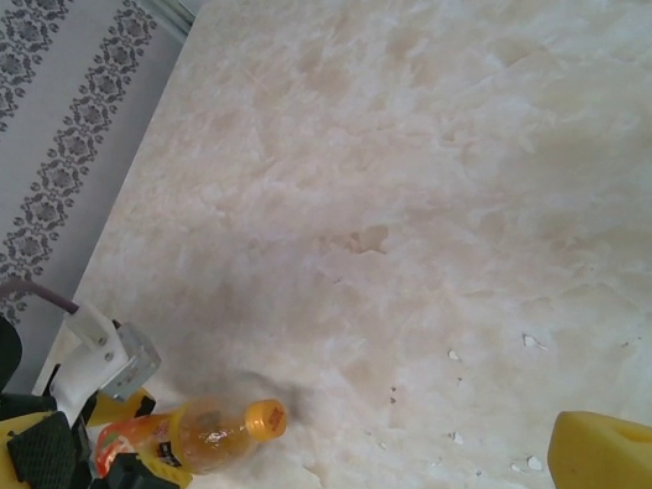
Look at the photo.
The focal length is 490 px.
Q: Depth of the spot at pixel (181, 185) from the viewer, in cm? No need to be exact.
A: 66
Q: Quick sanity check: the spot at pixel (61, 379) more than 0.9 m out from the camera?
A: No
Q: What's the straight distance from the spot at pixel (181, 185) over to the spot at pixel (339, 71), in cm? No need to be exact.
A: 27
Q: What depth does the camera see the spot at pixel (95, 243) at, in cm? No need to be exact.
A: 81
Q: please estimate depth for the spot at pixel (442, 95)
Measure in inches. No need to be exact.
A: 17
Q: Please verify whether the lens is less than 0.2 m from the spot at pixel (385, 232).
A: No
